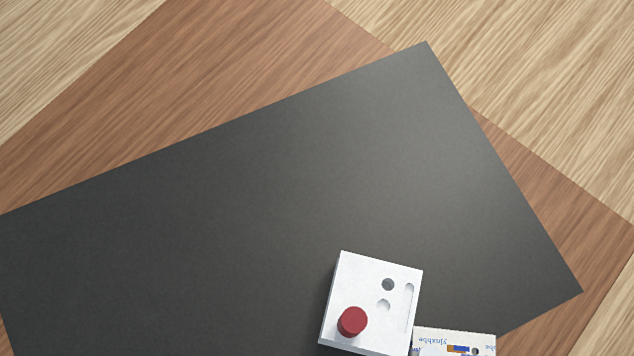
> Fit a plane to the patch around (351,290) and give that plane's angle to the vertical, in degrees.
90
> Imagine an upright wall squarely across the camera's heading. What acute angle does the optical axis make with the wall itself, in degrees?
21
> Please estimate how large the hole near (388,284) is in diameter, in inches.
0.6
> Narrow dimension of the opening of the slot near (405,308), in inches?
0.4
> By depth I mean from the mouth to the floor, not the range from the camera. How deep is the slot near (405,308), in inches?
0.2
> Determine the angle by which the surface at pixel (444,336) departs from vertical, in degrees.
90
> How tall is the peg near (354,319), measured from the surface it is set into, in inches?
1.9
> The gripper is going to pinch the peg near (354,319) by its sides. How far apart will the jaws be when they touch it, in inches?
1.1
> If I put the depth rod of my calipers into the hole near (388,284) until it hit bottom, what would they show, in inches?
0.8
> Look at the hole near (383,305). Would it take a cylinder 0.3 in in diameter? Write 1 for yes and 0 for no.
1
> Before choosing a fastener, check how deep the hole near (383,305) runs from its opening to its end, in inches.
0.2
